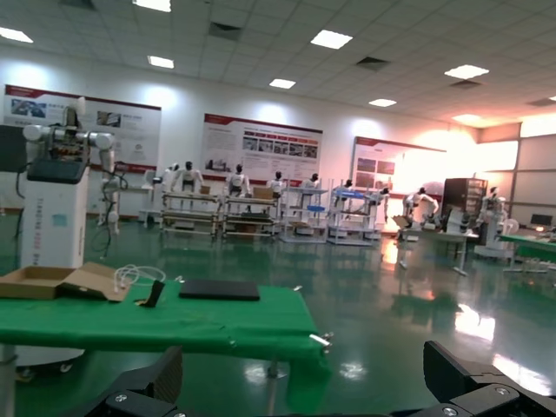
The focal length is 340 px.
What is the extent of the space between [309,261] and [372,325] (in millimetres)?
2478

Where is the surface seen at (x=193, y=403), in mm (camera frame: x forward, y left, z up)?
(1820, 448, -1059)

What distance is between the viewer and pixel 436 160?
1026.9 centimetres

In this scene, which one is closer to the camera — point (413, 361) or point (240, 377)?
point (240, 377)

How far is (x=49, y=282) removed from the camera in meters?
1.294

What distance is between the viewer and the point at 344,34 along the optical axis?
20.379 feet

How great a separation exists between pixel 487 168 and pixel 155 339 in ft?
37.309

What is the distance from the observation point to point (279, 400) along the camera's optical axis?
1934mm

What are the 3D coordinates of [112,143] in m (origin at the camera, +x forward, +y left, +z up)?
(2.365, 1.144, 0.441)

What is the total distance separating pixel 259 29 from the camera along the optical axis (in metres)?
6.361

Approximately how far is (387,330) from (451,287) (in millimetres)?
2373

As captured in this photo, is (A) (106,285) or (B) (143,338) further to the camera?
(A) (106,285)

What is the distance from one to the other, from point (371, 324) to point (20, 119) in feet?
31.145

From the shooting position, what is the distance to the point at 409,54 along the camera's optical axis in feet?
21.948

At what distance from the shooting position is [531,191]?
8.976 m

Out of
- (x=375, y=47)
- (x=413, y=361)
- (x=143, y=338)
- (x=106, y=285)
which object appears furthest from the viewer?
(x=375, y=47)

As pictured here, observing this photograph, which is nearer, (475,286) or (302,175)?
(475,286)

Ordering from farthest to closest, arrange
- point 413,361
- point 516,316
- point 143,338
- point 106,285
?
point 516,316
point 413,361
point 106,285
point 143,338

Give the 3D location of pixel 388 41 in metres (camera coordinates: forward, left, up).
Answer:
(6.276, -2.083, 3.075)

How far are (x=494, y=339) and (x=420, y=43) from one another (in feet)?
17.341

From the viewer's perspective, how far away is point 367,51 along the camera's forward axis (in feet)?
22.256

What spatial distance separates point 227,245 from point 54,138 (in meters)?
4.518

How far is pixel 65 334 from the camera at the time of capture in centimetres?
96.8
